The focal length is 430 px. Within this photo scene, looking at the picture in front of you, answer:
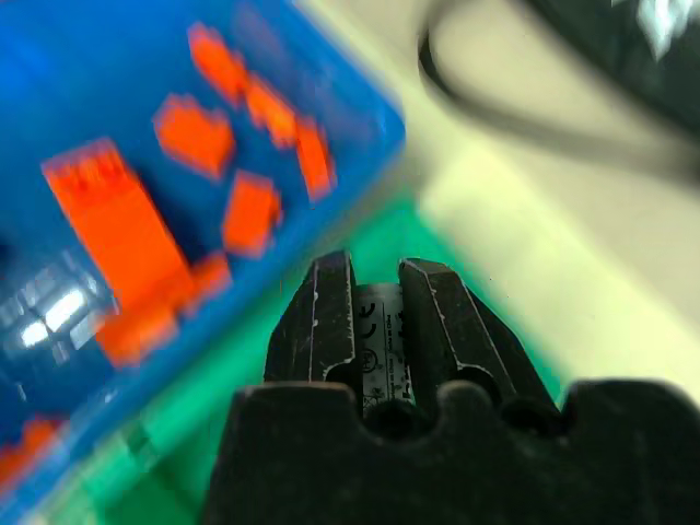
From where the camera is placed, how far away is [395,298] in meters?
0.10

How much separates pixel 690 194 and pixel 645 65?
0.09 meters

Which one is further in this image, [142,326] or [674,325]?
[674,325]

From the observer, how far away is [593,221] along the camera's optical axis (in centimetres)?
25.9

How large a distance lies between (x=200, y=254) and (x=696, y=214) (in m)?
0.30

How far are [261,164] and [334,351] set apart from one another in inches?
6.59

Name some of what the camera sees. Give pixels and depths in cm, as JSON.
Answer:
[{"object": "dark grey battery", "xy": [378, 340], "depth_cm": 9.7}]

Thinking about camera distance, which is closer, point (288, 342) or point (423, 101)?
point (288, 342)

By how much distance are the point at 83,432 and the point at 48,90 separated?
6.53 inches

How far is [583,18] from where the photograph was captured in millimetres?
259

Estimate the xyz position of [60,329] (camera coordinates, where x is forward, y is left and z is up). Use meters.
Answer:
(0.189, 0.125, -0.030)

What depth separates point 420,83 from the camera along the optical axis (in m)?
0.25

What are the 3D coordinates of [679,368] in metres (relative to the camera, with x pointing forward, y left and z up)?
(0.251, -0.198, -0.063)

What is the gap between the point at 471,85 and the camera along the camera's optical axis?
0.26 metres

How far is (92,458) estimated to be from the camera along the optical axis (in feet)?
0.46

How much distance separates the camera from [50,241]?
0.19m

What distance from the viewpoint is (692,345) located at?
25.7 centimetres

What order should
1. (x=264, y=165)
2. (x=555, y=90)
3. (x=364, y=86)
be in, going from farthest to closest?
(x=555, y=90), (x=264, y=165), (x=364, y=86)
